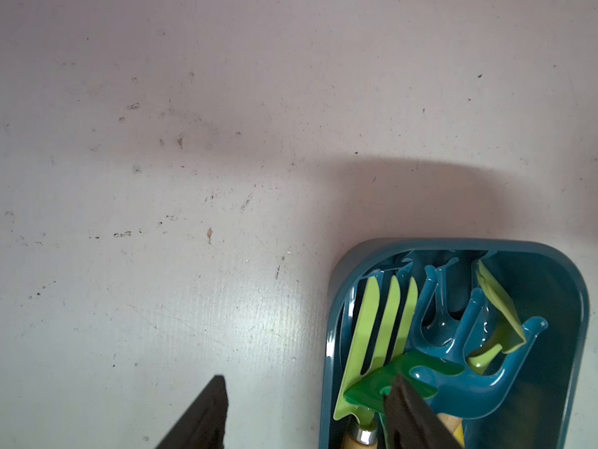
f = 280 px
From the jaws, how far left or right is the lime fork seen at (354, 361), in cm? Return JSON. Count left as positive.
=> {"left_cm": -3.1}
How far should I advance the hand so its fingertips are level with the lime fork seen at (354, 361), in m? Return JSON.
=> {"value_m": 0.065}
